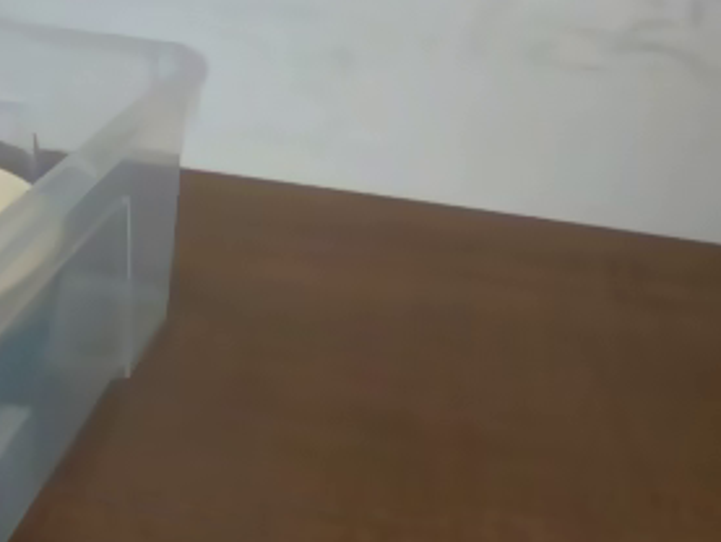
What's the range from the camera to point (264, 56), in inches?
Around 23.6in

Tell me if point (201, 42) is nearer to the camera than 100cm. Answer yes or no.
Yes

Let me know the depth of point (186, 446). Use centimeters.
Around 36.7cm

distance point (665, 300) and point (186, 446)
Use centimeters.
Around 32.3cm

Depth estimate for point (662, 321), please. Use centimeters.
Around 51.0cm

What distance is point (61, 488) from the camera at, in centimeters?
Around 33.8cm

